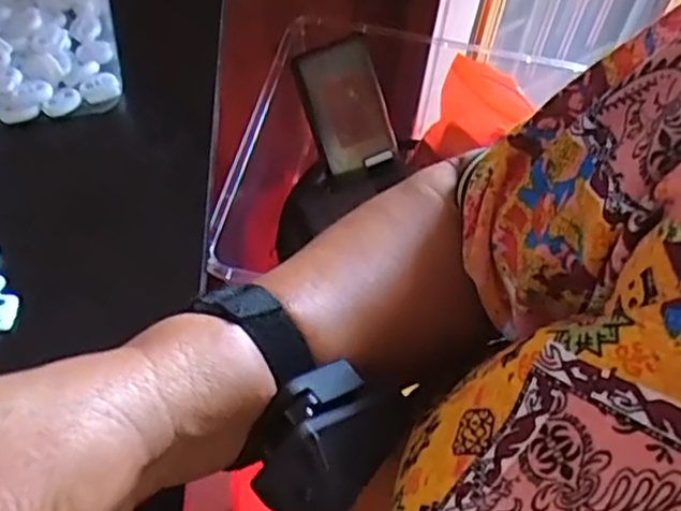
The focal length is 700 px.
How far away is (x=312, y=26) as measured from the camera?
2.186 ft

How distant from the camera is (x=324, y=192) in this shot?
27.55 inches

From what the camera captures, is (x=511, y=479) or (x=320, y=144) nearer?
(x=511, y=479)

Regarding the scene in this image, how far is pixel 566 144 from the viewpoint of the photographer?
0.24m

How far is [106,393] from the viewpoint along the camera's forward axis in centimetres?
20.8

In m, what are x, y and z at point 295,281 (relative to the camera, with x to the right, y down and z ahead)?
(-0.018, 0.010, 0.276)

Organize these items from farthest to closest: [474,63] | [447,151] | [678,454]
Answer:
[447,151]
[474,63]
[678,454]

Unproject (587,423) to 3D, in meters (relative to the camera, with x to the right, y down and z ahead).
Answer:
(0.063, 0.043, 0.180)

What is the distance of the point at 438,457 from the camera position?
0.694 feet

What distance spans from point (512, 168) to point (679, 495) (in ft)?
0.50

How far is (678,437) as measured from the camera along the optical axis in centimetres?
16.1

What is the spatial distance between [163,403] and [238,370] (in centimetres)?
2.9

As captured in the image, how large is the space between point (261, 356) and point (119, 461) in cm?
6.2

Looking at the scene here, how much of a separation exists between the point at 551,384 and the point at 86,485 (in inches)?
5.10

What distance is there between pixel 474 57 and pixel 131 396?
21.21 inches

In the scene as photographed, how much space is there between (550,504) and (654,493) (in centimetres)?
2.6

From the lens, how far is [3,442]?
7.31 inches

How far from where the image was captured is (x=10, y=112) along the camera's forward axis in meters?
0.39

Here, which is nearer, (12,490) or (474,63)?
(12,490)

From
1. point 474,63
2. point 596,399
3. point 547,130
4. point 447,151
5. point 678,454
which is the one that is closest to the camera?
point 678,454

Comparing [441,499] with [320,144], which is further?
[320,144]

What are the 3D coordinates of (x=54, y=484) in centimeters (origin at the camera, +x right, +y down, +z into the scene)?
(-7.6, 6.1, 18.7)

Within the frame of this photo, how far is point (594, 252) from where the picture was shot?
8.43 inches
